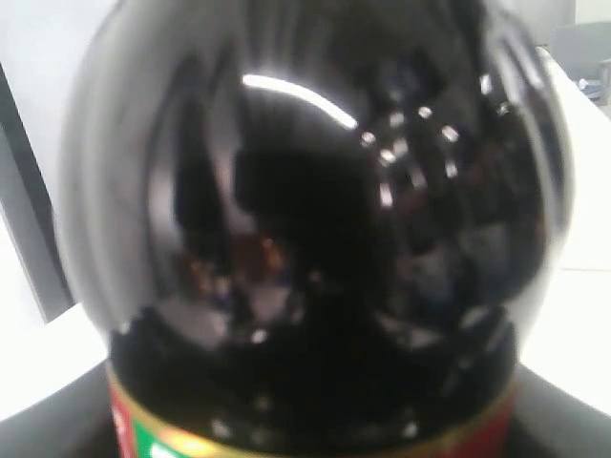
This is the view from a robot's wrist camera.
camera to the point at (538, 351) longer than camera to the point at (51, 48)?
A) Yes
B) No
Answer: B)
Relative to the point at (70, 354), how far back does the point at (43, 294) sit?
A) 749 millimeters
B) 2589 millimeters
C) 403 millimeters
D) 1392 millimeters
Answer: C)
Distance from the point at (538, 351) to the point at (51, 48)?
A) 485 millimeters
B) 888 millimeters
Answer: B)
